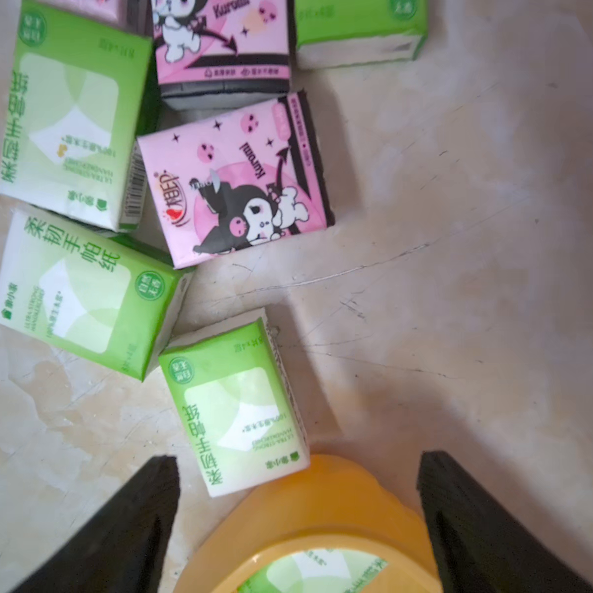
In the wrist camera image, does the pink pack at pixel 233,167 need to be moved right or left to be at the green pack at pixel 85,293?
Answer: left
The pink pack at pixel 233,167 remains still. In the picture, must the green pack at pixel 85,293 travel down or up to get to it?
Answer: up
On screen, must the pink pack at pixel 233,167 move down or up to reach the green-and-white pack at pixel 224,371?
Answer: down
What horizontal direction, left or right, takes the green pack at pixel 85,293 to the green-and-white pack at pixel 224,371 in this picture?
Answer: right
